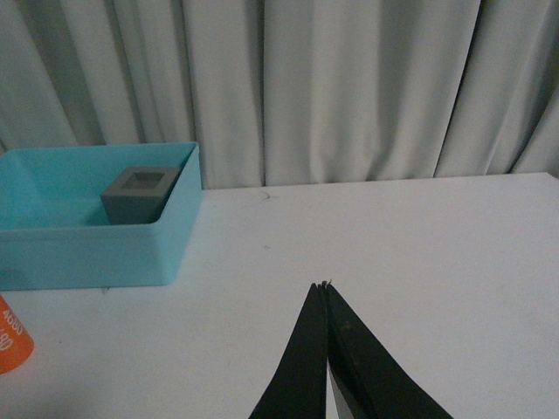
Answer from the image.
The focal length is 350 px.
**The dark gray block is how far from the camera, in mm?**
about 473mm

